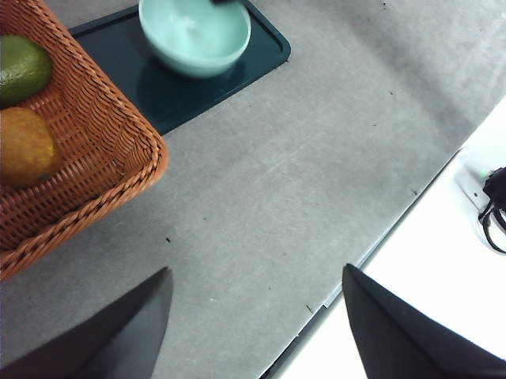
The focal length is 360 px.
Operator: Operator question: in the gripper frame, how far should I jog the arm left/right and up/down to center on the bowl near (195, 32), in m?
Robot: 0.080 metres to the left, 0.098 metres up
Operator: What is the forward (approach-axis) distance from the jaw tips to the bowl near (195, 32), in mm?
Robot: approx. 386 millimetres
